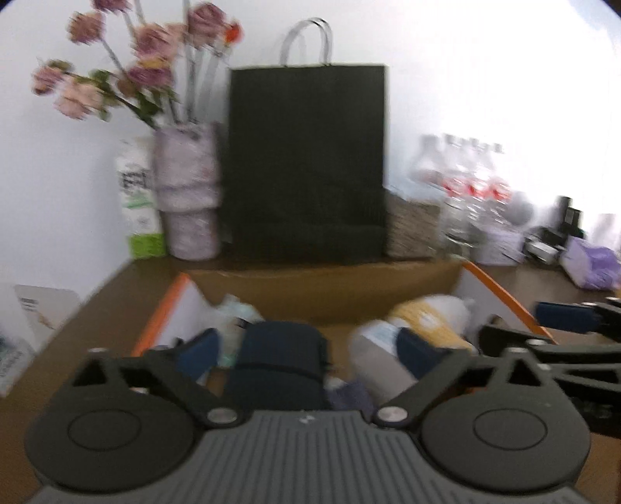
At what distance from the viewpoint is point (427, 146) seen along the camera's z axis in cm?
51.3

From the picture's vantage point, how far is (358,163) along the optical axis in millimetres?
422

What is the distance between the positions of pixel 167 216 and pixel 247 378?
1.328 feet

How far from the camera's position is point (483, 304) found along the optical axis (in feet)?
0.890

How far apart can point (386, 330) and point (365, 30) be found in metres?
0.536

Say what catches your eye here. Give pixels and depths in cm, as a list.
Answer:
- dark blue pouch (279,357): 19.8 cm
- crumpled plastic bag (236,306): 25.7 cm

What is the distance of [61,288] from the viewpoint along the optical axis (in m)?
0.660

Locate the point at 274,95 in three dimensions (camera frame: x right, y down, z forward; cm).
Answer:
(-5.1, -25.1, 39.3)

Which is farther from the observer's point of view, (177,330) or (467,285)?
(467,285)

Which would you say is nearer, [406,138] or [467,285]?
[467,285]

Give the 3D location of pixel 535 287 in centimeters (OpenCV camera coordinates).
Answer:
(38.9, 4.9, 38.3)

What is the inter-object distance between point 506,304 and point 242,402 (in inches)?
10.02

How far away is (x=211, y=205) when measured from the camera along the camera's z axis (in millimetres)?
465

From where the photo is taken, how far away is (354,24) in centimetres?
41.3

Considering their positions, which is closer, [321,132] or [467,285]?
[467,285]

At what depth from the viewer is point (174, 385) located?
2.69 inches

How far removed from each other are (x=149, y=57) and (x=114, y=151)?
0.330 metres

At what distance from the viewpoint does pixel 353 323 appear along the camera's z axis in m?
0.327
